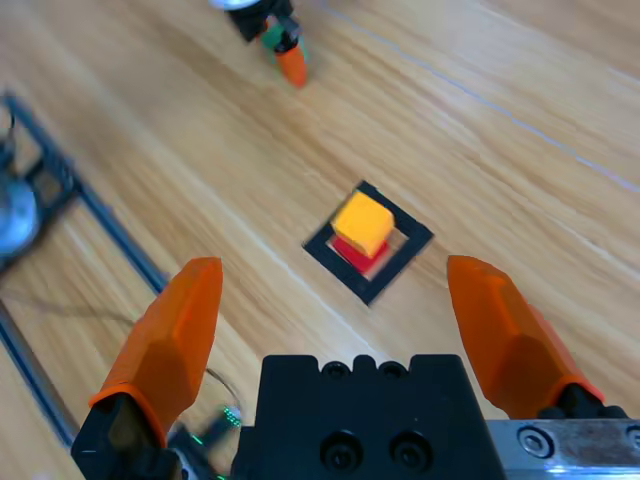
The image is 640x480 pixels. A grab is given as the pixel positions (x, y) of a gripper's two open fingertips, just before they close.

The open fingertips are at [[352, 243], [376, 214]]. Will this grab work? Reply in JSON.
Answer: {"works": false, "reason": "too_narrow"}

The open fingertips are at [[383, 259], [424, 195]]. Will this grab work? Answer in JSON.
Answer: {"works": false, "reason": "slips"}

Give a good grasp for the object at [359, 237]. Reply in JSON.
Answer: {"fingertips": [[341, 258], [387, 200]]}

